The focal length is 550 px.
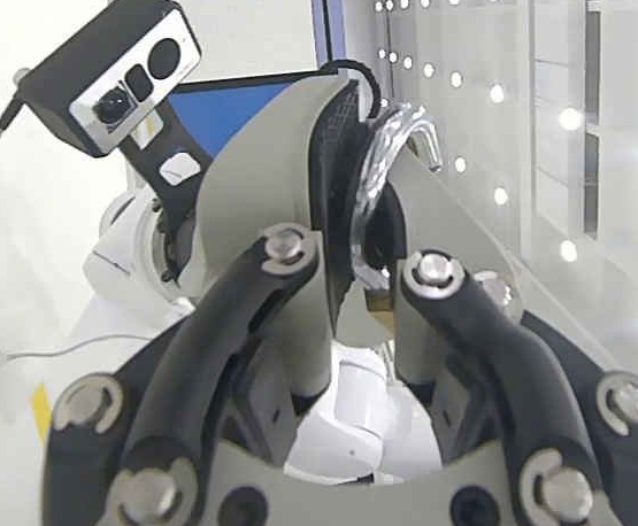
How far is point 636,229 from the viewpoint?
4.67 metres

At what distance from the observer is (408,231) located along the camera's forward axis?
0.10 meters

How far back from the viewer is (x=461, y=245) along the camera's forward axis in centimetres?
10.0

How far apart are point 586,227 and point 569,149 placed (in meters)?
0.80

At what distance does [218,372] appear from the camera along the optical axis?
3.23 inches

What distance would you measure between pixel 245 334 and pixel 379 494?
3.0 cm

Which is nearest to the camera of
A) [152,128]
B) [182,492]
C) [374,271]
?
[182,492]

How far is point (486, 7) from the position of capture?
563.2 cm

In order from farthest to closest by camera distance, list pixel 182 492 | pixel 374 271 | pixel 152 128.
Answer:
pixel 152 128 > pixel 374 271 > pixel 182 492

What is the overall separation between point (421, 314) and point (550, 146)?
597.2 centimetres

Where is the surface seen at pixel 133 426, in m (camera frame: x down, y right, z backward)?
(0.020, -0.023, -0.076)

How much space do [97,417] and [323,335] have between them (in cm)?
3.8

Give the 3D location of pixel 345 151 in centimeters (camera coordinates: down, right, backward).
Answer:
(-2.3, 0.5, -11.2)

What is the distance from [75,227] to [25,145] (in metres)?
0.13

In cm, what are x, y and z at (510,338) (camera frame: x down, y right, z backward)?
(1.1, 2.8, -8.1)

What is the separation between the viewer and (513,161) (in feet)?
19.67

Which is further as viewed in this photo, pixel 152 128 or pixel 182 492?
pixel 152 128

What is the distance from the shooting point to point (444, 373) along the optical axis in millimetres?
90

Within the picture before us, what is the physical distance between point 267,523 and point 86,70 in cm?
18.7

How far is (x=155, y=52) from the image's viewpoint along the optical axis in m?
0.22

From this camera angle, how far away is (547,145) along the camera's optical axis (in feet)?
17.89

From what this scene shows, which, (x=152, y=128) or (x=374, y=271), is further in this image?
(x=152, y=128)
